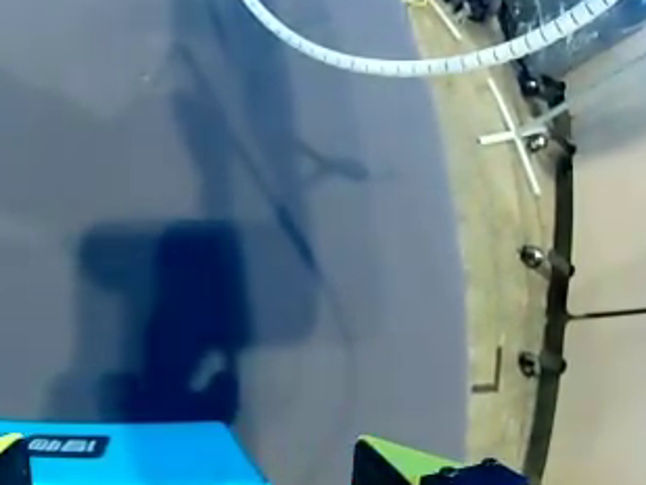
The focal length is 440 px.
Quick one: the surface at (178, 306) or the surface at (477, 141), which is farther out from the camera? surface at (477, 141)
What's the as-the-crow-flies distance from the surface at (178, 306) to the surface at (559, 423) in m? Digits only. 1.483
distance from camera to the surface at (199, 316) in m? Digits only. 0.320
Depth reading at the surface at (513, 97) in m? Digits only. 1.681
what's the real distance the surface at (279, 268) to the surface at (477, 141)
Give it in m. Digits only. 1.371
